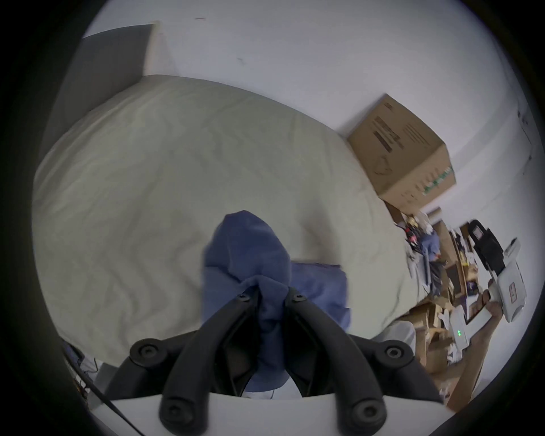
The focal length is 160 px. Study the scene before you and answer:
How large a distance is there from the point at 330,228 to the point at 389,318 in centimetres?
40.7

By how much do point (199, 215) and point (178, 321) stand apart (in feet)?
0.660

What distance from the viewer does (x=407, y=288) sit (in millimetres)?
526

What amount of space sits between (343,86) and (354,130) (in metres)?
0.371

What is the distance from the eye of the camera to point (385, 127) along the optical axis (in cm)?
74.9

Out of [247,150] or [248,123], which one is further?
[248,123]

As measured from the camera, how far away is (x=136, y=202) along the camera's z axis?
0.812ft

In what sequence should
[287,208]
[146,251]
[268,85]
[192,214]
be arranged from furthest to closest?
[268,85] > [287,208] > [192,214] > [146,251]

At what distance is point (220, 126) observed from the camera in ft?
1.538

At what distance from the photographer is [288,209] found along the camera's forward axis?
41.3 cm

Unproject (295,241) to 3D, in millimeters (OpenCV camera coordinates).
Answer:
(54, 54, 374)

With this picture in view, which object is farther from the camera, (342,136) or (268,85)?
(342,136)

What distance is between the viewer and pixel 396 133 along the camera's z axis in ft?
2.225

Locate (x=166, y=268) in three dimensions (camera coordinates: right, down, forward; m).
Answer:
(-0.180, 0.085, 0.227)

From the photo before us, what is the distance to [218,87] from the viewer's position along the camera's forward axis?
654 millimetres

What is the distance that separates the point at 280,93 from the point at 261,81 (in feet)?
0.498

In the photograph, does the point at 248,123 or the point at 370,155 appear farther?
the point at 370,155

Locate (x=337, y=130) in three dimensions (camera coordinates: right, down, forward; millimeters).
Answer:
(497, -674, 1053)

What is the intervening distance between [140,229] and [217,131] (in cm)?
37.3

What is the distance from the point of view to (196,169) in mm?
348

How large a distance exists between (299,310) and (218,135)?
1.686ft

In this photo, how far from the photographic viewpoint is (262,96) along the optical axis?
79.9 centimetres

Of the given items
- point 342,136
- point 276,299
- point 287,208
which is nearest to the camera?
point 276,299
